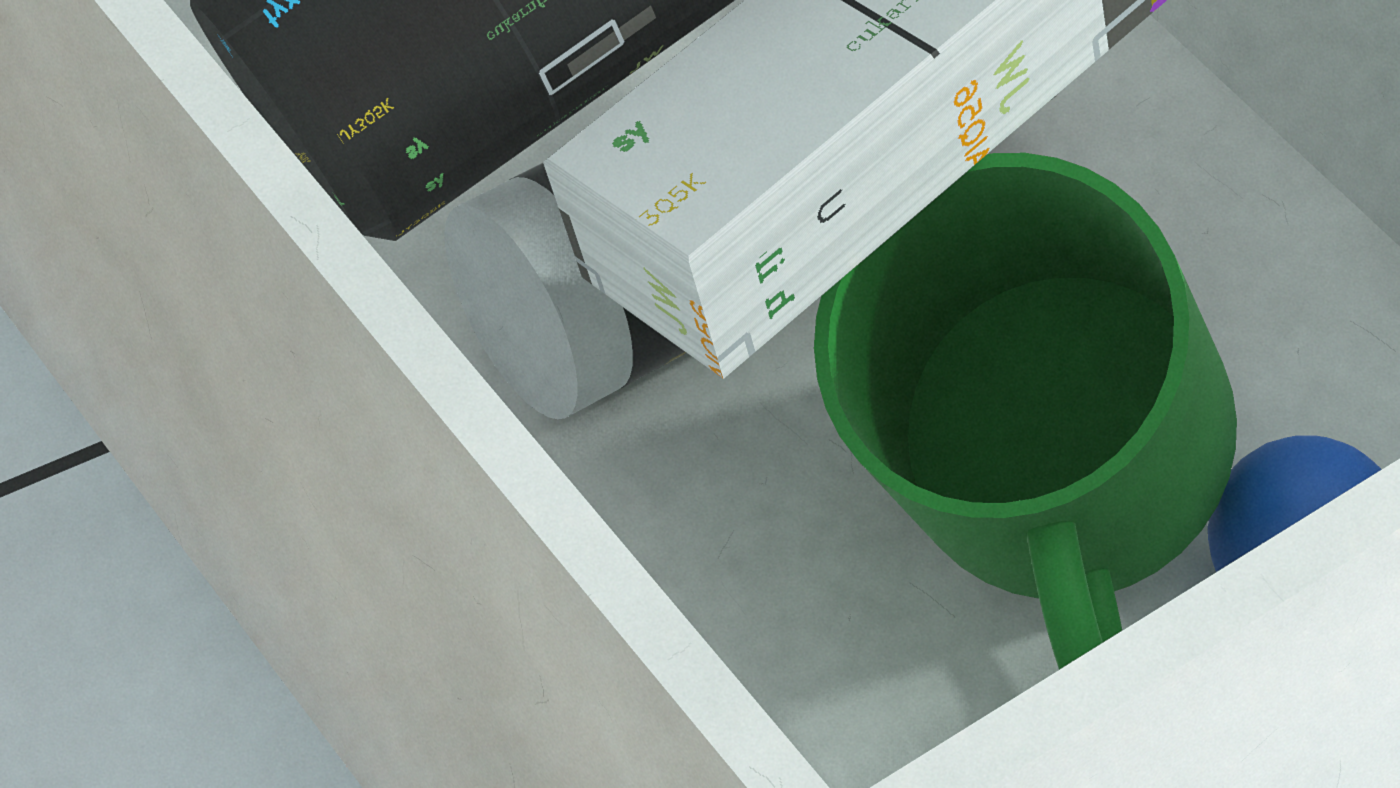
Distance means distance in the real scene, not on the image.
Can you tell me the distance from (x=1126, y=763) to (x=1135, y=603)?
0.20 meters

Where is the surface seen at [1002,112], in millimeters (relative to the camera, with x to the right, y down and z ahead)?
(61, -57, 661)

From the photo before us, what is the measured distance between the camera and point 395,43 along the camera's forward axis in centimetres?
62.7

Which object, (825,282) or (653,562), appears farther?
(653,562)

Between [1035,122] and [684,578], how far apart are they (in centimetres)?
16.6

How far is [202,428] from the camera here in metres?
0.67

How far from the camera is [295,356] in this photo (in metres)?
0.60

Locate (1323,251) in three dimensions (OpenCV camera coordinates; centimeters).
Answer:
(15.2, -3.5, 79.9)

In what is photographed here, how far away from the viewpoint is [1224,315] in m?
0.79

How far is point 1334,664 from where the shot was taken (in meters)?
0.57

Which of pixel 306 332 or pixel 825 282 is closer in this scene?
pixel 306 332

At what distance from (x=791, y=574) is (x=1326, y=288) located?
0.16 metres

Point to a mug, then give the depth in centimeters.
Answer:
(1034, 387), 73.0 centimeters

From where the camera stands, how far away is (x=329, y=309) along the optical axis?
0.57 m

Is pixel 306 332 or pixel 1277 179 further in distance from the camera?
pixel 1277 179

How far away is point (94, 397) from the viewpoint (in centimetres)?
73.8

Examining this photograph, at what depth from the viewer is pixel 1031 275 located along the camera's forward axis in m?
0.73

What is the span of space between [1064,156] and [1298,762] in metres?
0.25
